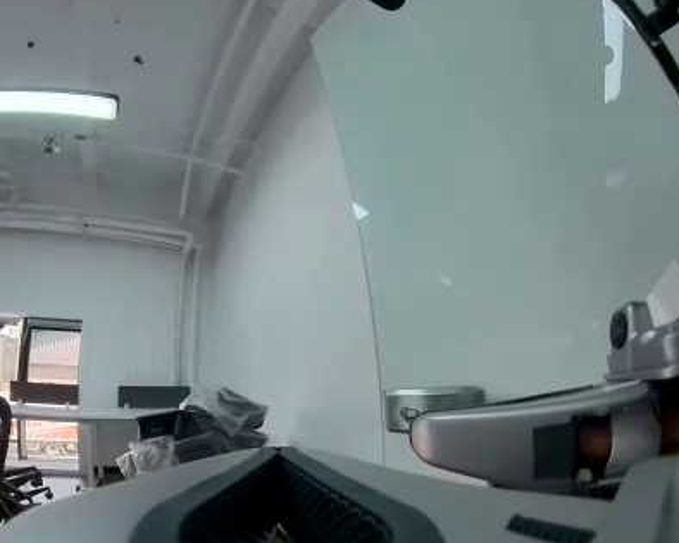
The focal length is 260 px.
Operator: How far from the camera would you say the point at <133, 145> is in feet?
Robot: It's 5.8 ft away.
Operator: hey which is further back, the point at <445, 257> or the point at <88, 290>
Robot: It's the point at <88, 290>.
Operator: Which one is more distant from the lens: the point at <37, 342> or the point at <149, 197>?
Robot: The point at <149, 197> sits farther back.
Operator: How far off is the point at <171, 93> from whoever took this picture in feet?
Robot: Depth: 6.6 ft.
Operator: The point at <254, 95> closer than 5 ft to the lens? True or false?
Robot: False.
